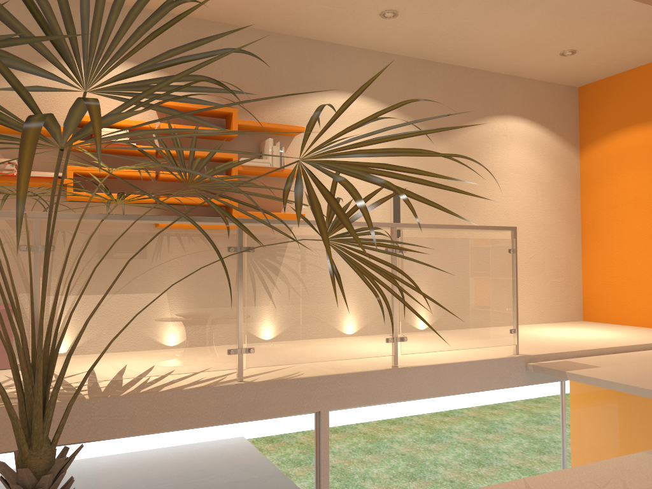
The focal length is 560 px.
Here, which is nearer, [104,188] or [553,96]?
[104,188]

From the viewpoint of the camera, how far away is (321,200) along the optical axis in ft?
16.1

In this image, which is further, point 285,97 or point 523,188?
point 523,188

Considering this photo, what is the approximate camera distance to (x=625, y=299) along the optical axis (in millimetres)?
5755

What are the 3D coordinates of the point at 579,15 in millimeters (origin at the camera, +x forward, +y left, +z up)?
(4474, -2011, 1814)

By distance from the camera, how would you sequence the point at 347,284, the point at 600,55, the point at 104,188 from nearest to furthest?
the point at 104,188 < the point at 347,284 < the point at 600,55

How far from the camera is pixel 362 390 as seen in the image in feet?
11.0

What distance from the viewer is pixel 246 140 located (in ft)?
15.2

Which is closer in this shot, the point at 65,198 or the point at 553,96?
the point at 65,198

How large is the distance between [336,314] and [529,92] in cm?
394

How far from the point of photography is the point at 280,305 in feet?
10.5

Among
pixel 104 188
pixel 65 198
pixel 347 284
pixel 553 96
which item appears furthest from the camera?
pixel 553 96

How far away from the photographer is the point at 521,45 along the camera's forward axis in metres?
5.09

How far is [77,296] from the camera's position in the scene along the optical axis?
108 inches

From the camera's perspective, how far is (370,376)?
3383 mm

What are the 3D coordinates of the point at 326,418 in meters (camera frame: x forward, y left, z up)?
(3.25, 0.00, -1.00)

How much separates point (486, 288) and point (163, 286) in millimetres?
2128

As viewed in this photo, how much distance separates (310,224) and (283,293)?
594mm

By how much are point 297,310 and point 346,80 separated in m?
2.61

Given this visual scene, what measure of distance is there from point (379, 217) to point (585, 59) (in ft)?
8.37

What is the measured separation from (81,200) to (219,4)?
1779 mm

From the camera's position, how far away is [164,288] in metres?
2.92

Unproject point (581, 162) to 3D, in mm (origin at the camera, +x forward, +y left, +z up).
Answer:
(6255, -2832, 906)
